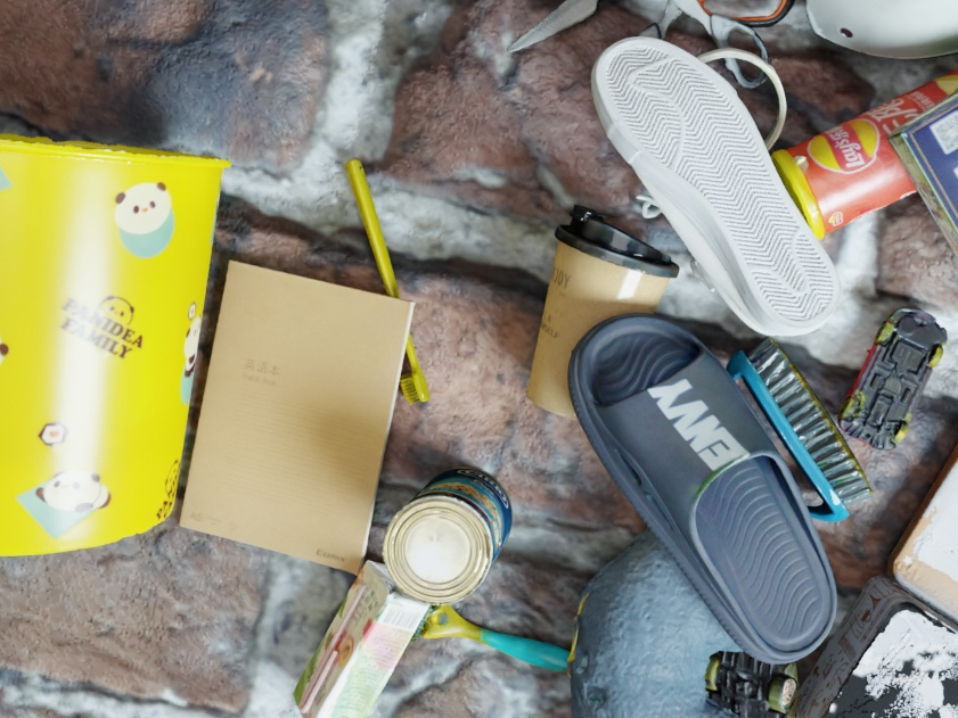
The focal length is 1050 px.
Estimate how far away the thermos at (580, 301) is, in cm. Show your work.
Edges: (634, 235), (529, 399)
Real span across the view ≈ 14.0 cm
Span in pixels = √((634 - 529)² + (399 - 235)²) = 195 px
Depth = focal length · real span / span in pixels = 1050 · 14.0 / 195 = 75.4 cm
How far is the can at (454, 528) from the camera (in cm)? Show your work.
Edges: (481, 470), (412, 598)
Real span across the view ≈ 10.3 cm
Span in pixels = √((481 - 412)² + (598 - 470)²) = 145 px
Depth = focal length · real span / span in pixels = 1050 · 10.3 / 145 = 74.6 cm
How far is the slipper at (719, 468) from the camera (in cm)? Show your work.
Edges: (604, 322), (812, 651)
Real span across the view ≈ 25.7 cm
Span in pixels = √((812 - 604)² + (651 - 322)²) = 389 px
Depth = focal length · real span / span in pixels = 1050 · 25.7 / 389 = 69.4 cm
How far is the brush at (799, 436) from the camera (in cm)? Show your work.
Edges: (752, 348), (849, 515)
Real span across the view ≈ 14.0 cm
Span in pixels = √((849 - 752)² + (515 - 348)²) = 193 px
Depth = focal length · real span / span in pixels = 1050 · 14.0 / 193 = 76.2 cm
